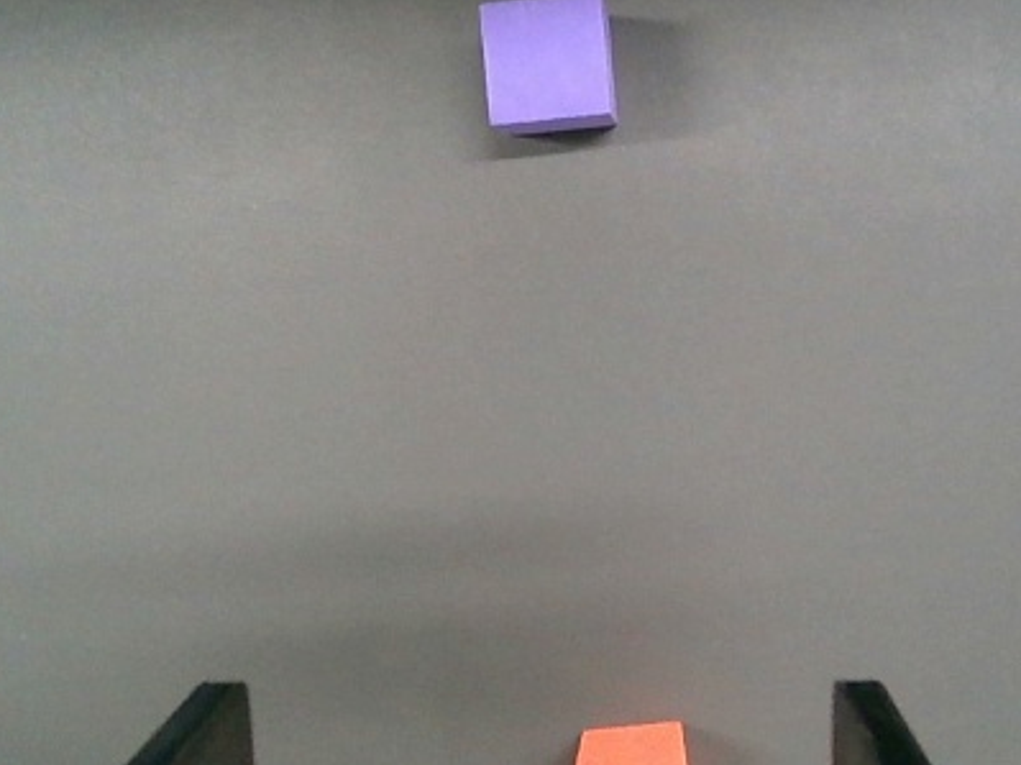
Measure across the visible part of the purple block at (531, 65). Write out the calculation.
Actual size ≈ 6.2 cm
Edge pixels: (487, 70), (609, 57)
Size in the image = √((609 − 487)² + (70 − 57)²) = 123 px
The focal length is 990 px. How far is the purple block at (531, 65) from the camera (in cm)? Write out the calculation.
Distance from the camera = focal length × actual size ÷ size in the image = 990 × 6.2 ÷ 123 = 49.9 cm
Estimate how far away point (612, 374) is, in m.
0.570
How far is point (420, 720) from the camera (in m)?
0.611
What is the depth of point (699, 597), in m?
0.584
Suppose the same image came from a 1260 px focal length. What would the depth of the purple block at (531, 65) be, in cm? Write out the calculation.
Distance from the camera = focal length × actual size ÷ size in the image = 1260 × 6.2 ÷ 123 = 63.5 cm
